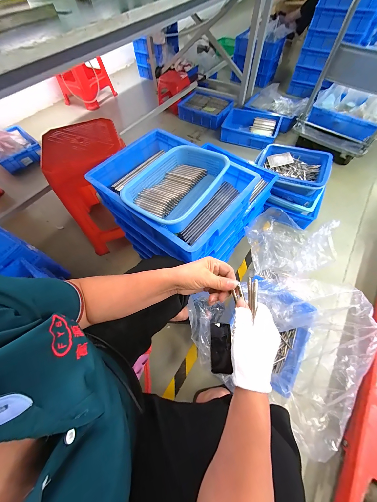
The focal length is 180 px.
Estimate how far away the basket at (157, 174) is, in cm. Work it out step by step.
Edge pixels: (206, 149), (146, 217)
True size across the line of sight ~ 25.8 cm
Size in pixels = sqrt((206 - 146)**2 + (217 - 149)**2) = 91 px
Distance from the camera = focal length * true size / size in pixels = 180 * 25.8 / 91 = 51.0 cm
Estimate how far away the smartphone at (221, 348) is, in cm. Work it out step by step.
Edge pixels: (221, 323), (222, 374)
True size across the line of sight ~ 18.5 cm
Size in pixels = sqrt((222 - 221)**2 + (374 - 323)**2) = 51 px
Distance from the camera = focal length * true size / size in pixels = 180 * 18.5 / 51 = 65.3 cm
